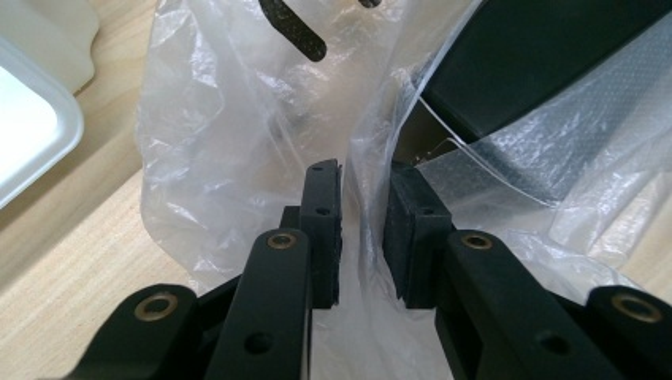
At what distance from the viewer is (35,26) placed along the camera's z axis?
0.103 m

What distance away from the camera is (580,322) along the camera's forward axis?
0.060m

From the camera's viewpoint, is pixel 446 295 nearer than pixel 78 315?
Yes

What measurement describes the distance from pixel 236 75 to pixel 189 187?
0.044m

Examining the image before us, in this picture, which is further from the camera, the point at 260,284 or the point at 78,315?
the point at 78,315

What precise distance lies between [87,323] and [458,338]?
0.414ft

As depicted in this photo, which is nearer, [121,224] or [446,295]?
[446,295]

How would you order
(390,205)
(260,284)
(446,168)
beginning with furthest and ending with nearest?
(446,168) > (390,205) > (260,284)

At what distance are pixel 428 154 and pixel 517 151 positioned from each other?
3.0cm

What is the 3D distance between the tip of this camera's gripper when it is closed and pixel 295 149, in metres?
0.035

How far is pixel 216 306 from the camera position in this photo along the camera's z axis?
6.6cm

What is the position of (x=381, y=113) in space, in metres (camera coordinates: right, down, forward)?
(0.016, -0.026, 0.118)

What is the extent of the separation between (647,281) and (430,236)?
0.110 m

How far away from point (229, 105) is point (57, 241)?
3.19 inches

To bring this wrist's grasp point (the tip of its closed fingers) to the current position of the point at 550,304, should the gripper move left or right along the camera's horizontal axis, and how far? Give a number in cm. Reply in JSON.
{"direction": "right", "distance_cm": 2.5}

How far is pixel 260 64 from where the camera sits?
0.125 metres

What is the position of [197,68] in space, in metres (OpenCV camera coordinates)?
(-0.050, -0.044, 0.124)

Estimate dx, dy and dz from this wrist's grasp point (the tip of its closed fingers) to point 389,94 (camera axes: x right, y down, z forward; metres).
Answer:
(0.008, -0.040, 0.006)

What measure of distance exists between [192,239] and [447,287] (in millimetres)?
83

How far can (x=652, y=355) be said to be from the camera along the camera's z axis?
4.8cm

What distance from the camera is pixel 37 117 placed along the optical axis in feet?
0.436

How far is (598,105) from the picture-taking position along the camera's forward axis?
0.410ft

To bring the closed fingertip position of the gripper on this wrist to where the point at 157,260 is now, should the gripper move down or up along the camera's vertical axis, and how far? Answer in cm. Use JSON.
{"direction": "down", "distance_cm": 1.9}

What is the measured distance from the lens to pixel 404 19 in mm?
124

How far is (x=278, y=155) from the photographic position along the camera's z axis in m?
0.123

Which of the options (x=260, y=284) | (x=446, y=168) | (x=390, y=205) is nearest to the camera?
(x=260, y=284)

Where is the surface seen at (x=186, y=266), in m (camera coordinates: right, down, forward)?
(-0.049, 0.025, 0.113)
